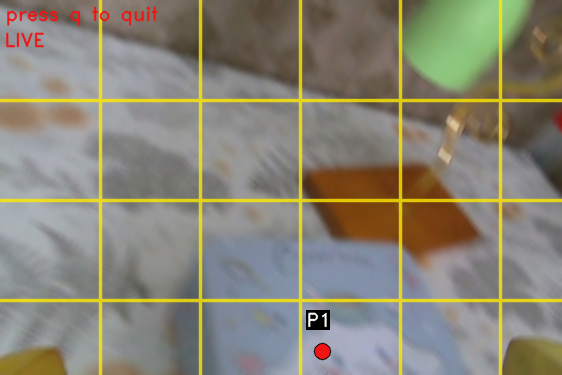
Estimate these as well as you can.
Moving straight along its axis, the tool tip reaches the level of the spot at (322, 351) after 0.118 meters.
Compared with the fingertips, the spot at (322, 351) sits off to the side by 0.025 meters to the right.
